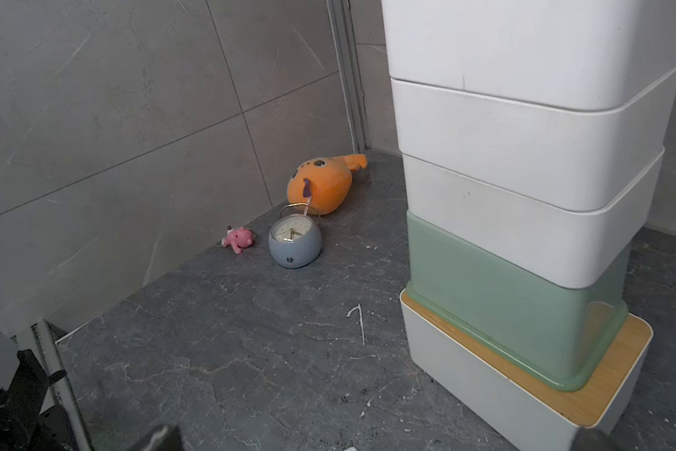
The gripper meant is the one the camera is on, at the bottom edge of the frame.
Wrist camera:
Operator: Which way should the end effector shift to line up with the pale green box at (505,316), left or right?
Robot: right
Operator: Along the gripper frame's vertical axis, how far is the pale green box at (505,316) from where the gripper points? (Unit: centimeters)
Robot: 13.4 centimeters down
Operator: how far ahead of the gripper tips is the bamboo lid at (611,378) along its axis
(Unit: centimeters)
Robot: 17.8 centimeters
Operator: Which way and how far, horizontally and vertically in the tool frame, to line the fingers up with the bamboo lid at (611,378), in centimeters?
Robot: 18.7 centimeters right / 17.0 centimeters down
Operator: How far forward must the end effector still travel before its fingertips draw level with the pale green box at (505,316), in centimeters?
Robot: 20.7 centimeters
